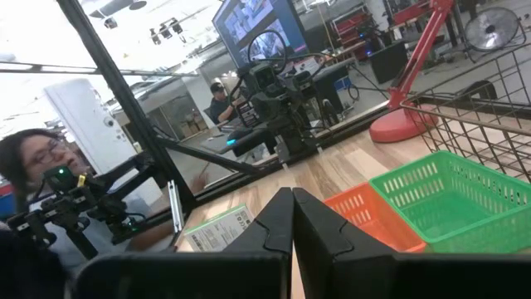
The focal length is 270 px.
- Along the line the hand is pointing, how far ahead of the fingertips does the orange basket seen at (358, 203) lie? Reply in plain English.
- Close to 24 cm.
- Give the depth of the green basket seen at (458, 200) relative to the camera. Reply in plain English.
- That's 34 cm.
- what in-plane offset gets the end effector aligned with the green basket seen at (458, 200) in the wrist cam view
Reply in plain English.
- 24 cm right and 12 cm down, roughly.
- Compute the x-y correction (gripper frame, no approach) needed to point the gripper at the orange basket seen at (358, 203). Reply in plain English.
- 12 cm right and 15 cm down.
